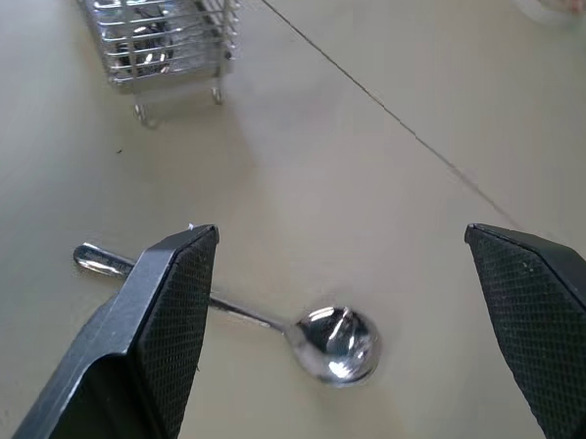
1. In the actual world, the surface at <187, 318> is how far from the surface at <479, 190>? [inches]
Approximately 11.8 inches.
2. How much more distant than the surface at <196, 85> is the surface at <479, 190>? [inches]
Approximately 1.7 inches.
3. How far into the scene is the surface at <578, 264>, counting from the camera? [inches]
Approximately 2.9 inches.
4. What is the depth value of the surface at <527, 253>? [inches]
Approximately 3.1 inches.
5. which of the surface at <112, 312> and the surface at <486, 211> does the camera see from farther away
The surface at <486, 211>.
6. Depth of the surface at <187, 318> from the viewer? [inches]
Approximately 3.0 inches.
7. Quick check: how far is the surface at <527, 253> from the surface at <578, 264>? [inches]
Approximately 0.3 inches.
